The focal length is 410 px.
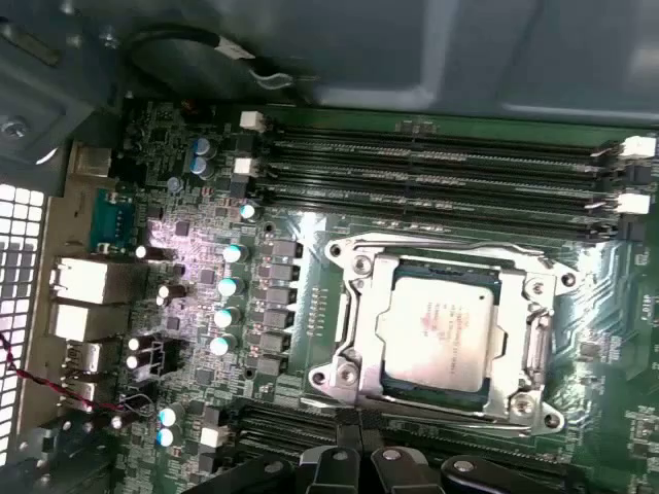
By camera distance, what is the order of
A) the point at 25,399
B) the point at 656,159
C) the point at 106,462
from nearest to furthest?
the point at 656,159
the point at 25,399
the point at 106,462

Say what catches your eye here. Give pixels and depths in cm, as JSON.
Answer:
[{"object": "socket", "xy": [444, 414], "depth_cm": 16.3}, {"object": "cpu cover", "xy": [362, 309], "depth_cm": 16.7}]

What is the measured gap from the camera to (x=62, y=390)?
0.588 feet

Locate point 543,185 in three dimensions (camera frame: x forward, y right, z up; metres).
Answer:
(0.160, 0.085, 0.027)

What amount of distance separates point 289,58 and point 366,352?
118 millimetres

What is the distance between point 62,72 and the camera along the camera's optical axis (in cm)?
12.2

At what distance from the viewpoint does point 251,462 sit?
3.98 inches

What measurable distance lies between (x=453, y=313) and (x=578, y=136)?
8.6cm

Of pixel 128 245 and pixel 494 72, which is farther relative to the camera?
pixel 128 245

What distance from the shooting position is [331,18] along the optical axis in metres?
0.13

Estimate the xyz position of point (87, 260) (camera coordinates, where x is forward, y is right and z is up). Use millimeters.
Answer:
(173, -103, -3)

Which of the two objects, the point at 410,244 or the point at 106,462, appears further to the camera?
the point at 106,462

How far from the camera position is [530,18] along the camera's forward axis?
0.11 metres

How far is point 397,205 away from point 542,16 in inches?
3.24

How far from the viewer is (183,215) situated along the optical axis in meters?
0.19

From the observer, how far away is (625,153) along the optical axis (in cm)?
14.4

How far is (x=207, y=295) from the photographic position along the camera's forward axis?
0.622 feet

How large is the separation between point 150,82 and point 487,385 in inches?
7.52
